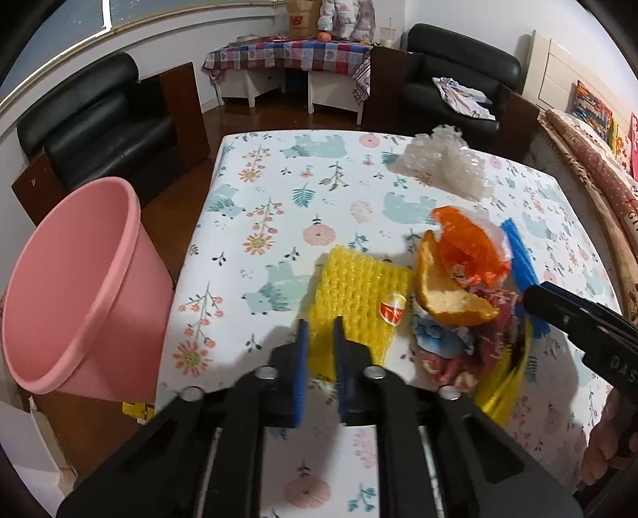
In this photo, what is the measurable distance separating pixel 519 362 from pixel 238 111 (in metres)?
2.03

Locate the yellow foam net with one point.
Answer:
(354, 302)

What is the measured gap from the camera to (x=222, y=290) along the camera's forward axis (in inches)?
5.91

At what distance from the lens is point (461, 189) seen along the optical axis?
0.21m

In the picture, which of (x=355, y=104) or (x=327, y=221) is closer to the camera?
(x=327, y=221)

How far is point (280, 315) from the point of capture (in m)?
0.14

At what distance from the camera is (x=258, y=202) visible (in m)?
0.20

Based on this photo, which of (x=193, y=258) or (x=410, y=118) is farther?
(x=410, y=118)

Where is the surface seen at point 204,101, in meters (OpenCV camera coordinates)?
(-0.955, -1.333, 1.545)

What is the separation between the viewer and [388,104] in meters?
1.09

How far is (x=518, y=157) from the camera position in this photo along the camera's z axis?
2.860 ft

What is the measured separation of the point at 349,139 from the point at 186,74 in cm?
101.1

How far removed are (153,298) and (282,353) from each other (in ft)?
0.48

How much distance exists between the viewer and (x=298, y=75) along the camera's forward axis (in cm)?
163.3

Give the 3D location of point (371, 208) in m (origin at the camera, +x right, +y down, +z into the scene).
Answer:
(0.043, -0.045, 0.200)

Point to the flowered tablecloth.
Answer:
(278, 207)

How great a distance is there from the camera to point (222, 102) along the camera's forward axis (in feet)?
5.42

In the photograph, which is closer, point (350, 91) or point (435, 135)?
point (435, 135)

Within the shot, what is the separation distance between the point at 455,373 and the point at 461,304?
0.04m
